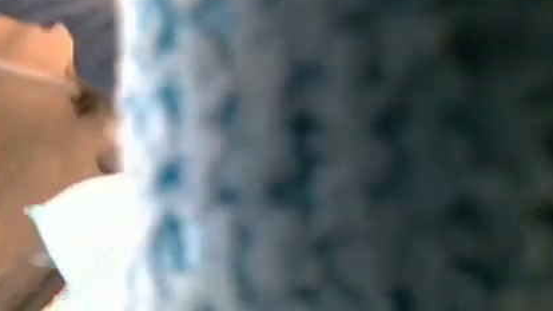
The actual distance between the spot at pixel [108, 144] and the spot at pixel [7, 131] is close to 26 centimeters.
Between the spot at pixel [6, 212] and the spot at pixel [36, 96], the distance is 32 centimeters.
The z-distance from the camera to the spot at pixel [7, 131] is 103 centimeters.
